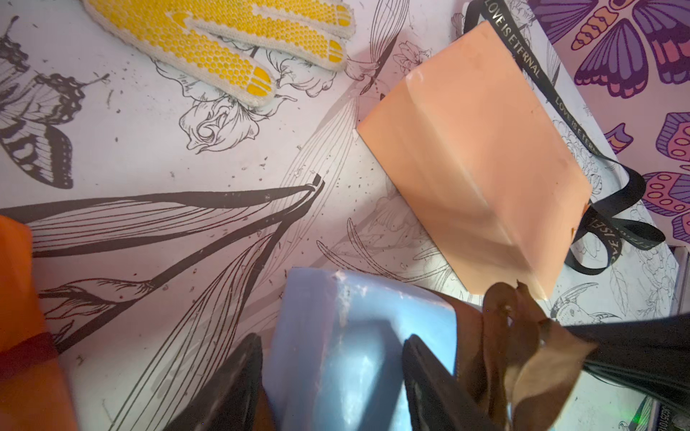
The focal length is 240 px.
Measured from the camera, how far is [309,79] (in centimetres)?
19.7

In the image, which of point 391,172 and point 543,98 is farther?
point 543,98

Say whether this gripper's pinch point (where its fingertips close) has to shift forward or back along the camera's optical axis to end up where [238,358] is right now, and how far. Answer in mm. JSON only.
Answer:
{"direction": "back", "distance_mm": 18}

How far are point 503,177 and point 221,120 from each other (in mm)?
196

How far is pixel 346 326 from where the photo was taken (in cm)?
8.9

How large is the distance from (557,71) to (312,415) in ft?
1.716

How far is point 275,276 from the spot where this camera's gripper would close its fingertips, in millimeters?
74

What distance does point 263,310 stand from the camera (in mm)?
151

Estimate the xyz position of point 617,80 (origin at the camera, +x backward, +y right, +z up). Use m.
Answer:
(-0.378, 0.445, 0.192)

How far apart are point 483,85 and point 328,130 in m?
0.118

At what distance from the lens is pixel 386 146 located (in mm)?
188

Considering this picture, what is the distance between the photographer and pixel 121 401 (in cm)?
12.0

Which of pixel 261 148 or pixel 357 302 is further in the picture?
pixel 261 148

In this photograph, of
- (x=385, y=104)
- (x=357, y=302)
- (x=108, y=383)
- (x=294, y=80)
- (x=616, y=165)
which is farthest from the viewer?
(x=616, y=165)

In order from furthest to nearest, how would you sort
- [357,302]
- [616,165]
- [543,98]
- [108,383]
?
1. [616,165]
2. [543,98]
3. [108,383]
4. [357,302]

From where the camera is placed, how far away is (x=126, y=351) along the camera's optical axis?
0.406 feet

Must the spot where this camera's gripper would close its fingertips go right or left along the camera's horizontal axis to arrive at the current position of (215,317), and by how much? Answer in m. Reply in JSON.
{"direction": "left", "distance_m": 0.069}

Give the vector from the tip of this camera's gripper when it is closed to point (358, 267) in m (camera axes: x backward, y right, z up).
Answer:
(-0.086, 0.019, 0.011)

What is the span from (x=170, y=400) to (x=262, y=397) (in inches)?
2.95

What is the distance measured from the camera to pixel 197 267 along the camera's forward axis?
143 mm

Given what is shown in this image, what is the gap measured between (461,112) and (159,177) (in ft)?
0.639

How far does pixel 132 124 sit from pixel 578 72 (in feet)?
2.020

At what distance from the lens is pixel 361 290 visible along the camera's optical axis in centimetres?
9.5

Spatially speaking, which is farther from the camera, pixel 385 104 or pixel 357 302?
pixel 385 104

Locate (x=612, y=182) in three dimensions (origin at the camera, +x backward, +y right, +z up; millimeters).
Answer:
(-363, 420, 40)

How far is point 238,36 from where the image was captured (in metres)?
0.174

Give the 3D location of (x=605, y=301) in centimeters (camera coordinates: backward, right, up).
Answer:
(-29.6, 33.4, -10.3)
